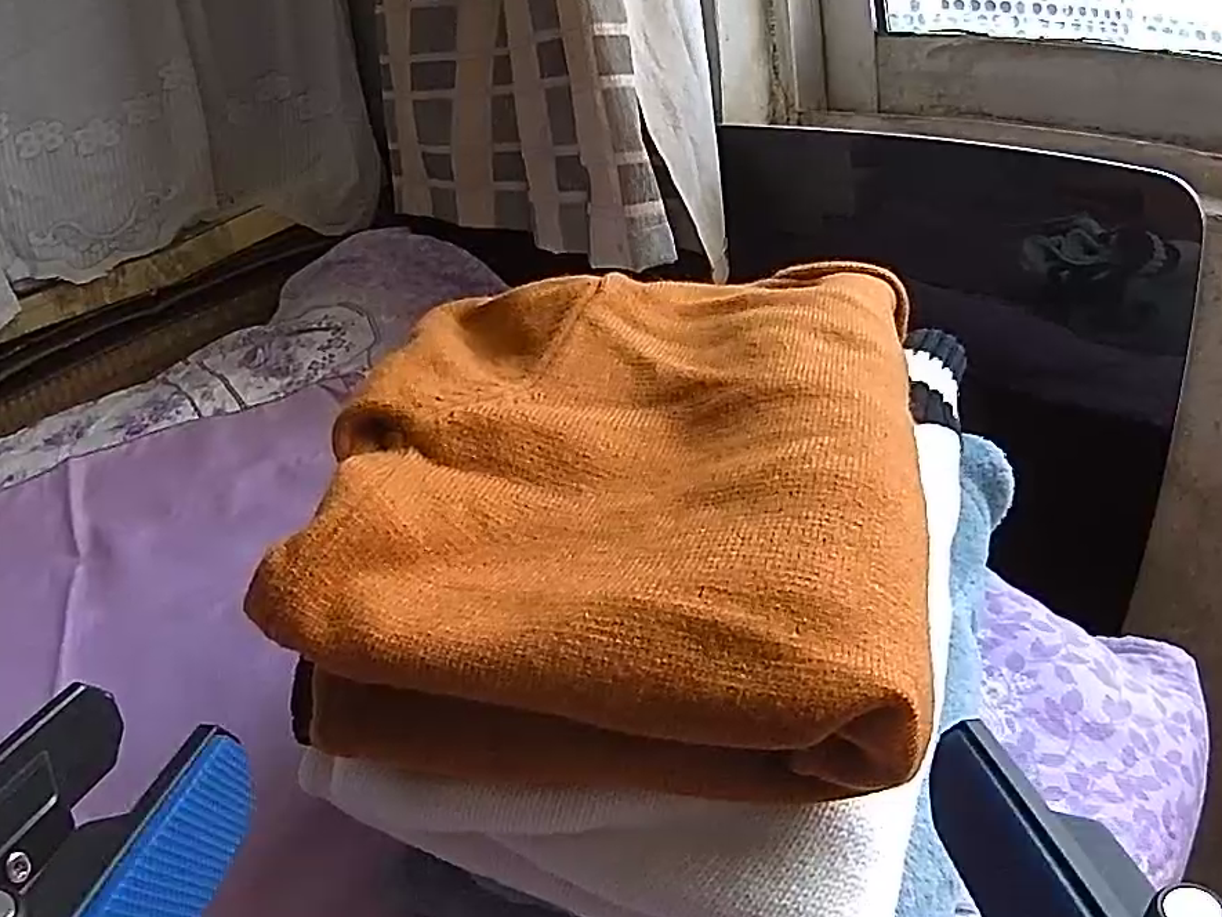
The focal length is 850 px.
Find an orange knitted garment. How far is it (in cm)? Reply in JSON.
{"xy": [615, 533], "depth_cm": 18.7}
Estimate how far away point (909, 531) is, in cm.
17.5
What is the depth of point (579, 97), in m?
0.50
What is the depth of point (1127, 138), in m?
0.49
